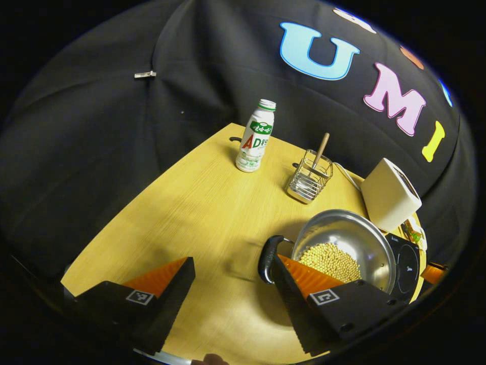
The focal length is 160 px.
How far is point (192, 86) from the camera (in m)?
0.554
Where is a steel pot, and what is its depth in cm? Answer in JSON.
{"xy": [349, 231], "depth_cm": 28.1}
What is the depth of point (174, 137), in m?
0.697
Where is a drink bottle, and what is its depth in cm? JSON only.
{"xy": [256, 136], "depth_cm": 32.8}
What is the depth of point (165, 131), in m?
0.661
